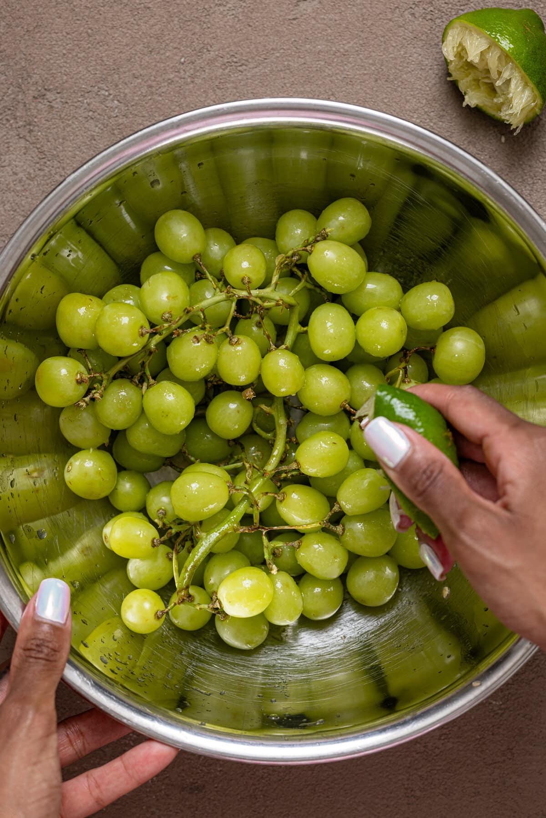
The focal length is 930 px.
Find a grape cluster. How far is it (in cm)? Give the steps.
Location: (248, 417)
Edges: (192, 630), (297, 211)
Size in pixels = √((297 - 192)² + (630 - 211)²) = 432 px
True size ≈ 17.9 cm
Depth = focal length · true size / size in pixels = 930 · 17.9 / 432 = 38.5 cm
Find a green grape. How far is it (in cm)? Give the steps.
Location: (373, 293)
Edges: (343, 303), (400, 286)
Size in pixels = √((400 - 343)² + (303 - 286)²) = 59 px
True size ≈ 2.5 cm
Depth = focal length · true size / size in pixels = 930 · 2.5 / 59 = 39.4 cm
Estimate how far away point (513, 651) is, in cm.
35.9
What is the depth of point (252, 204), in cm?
40.9
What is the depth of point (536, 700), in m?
0.451
